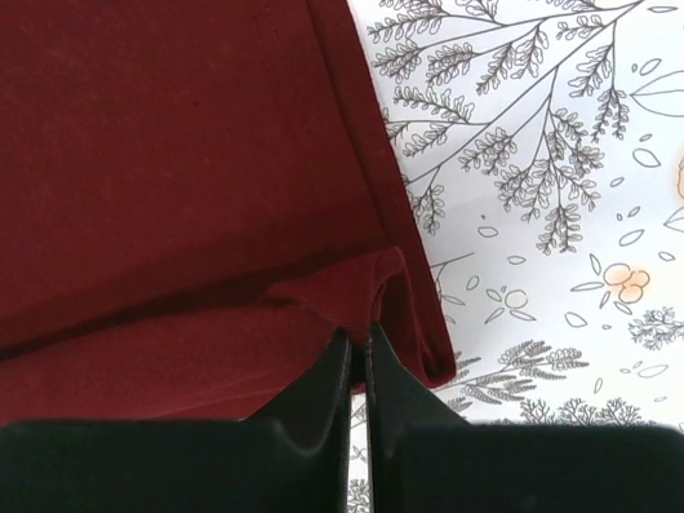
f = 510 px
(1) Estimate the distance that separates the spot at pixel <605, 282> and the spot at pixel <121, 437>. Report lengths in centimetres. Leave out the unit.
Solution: 18.3
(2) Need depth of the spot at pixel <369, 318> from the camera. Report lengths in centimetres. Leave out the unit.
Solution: 14.7
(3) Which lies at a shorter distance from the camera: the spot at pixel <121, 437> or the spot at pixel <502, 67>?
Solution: spot at pixel <121, 437>
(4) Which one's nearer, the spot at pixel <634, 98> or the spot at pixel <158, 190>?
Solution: spot at pixel <634, 98>
